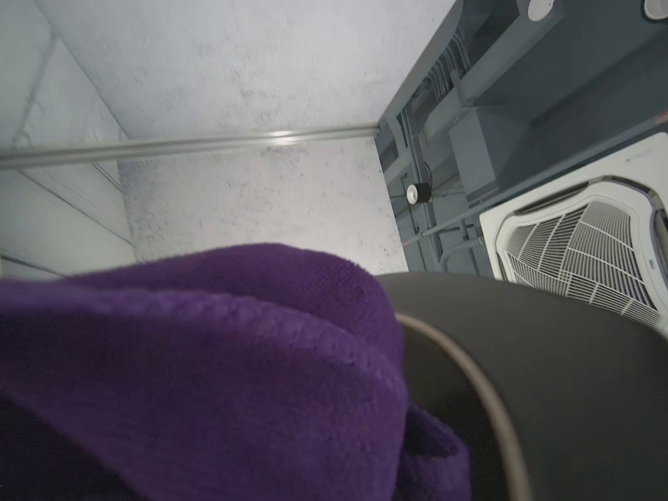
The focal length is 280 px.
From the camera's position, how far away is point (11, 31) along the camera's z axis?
41.0 cm

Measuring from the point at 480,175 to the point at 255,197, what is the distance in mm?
1691

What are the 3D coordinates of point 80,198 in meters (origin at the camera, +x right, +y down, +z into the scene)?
(-0.571, -0.110, 0.614)

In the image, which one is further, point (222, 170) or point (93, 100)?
point (222, 170)

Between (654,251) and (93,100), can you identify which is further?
(654,251)

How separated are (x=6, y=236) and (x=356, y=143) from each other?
33.26 inches

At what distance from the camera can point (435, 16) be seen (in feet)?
1.866

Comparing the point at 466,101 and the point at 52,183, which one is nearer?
the point at 52,183

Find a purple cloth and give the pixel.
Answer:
[160,369]

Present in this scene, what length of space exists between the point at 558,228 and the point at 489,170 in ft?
1.992

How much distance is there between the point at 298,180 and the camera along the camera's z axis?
0.792 m

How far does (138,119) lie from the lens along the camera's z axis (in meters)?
0.613

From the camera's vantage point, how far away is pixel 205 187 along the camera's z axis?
0.729 meters

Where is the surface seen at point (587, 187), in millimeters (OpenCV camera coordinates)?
(1104, -257, 1270)

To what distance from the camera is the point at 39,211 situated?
58.4 cm

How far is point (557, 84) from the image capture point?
1821 millimetres

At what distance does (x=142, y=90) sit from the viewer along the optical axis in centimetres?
55.1

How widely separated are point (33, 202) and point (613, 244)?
1.904 metres
